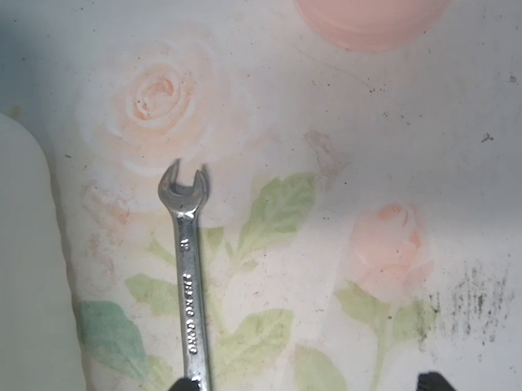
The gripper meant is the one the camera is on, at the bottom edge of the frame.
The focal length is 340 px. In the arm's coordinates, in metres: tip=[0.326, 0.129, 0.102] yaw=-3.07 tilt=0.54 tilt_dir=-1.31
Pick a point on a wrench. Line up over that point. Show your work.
Wrench: pixel (184, 205)
Spot straight below the gripper: (319, 303)
Offset right in the picture: about -0.074 m
Offset up in the picture: about 0.048 m
Picture right, in the arm's axes = (cos(yaw), sin(yaw)) = (cos(-3.07), sin(-3.07)) = (-0.997, -0.072)
Picture up, in the arm's axes = (-sin(yaw), cos(yaw)) = (0.072, -0.997)
Move = offset right * picture right + offset up * picture up = -0.074 * (-0.997, -0.072) + 0.048 * (0.072, -0.997) = (0.077, -0.043) m
Goal = tip + move = (0.326, 0.129) + (0.077, -0.043) = (0.403, 0.086) m
Distance to move = sqrt(0.077^2 + (-0.043)^2) = 0.088 m
Lined up before the move (within 0.02 m)? 0.088 >= 0.02, so no
